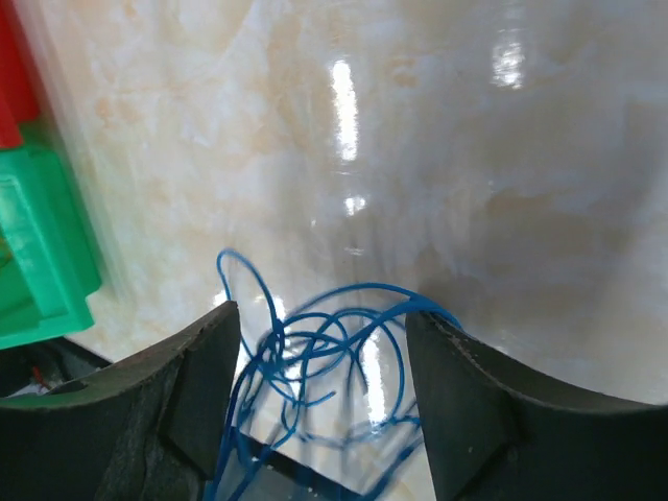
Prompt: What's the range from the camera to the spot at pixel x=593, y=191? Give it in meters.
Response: 0.105 meters

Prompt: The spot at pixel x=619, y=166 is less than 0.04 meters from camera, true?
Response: no

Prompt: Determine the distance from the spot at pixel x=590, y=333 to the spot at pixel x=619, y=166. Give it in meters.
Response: 0.050 meters

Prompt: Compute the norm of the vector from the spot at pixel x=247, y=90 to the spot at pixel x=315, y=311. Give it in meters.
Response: 0.095 meters

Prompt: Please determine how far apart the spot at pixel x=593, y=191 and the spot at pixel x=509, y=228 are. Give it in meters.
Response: 0.023 meters

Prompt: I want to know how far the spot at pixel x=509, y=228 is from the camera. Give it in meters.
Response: 0.120 meters

